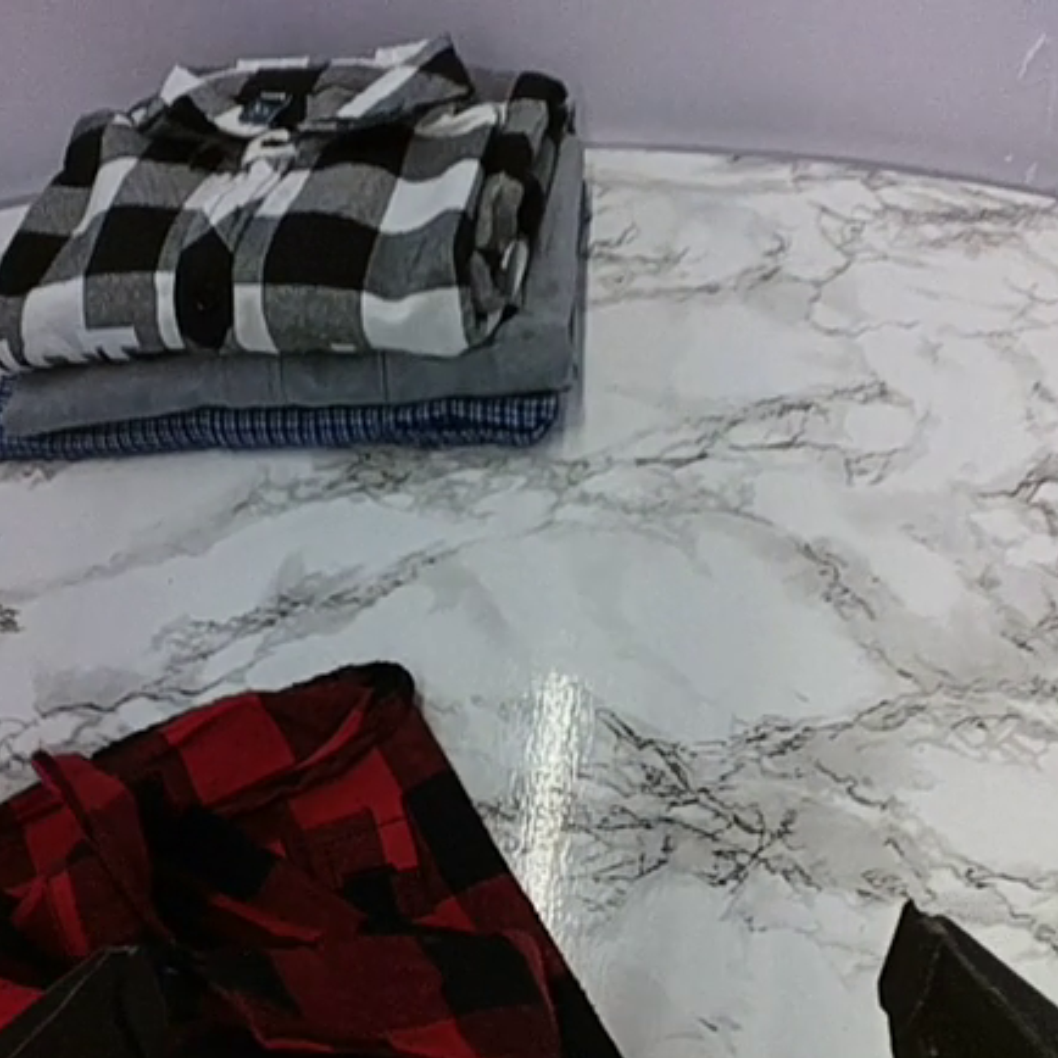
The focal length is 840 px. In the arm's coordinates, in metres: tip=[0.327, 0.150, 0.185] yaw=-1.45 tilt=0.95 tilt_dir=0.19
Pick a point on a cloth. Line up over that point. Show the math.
Cloth: pixel (279, 205)
Where the gripper would land: (556, 996)
Offset right in the picture: about -0.092 m
Offset up in the picture: about 0.270 m
Picture right, in the arm's axes = (cos(yaw), sin(yaw)) = (cos(-1.45), sin(-1.45)) = (0.121, -0.993)
Picture up, in the arm's axes = (-sin(yaw), cos(yaw)) = (0.993, 0.121)
Move = offset right * picture right + offset up * picture up = -0.092 * (0.121, -0.993) + 0.270 * (0.993, 0.121) = (0.257, 0.124) m
Target = tip + move = (0.327, 0.150) + (0.257, 0.124) = (0.584, 0.274) m
Length of the move = sqrt(0.257^2 + 0.124^2) = 0.285 m
Already lined up (within 0.02 m)? 0.285 >= 0.02, so no
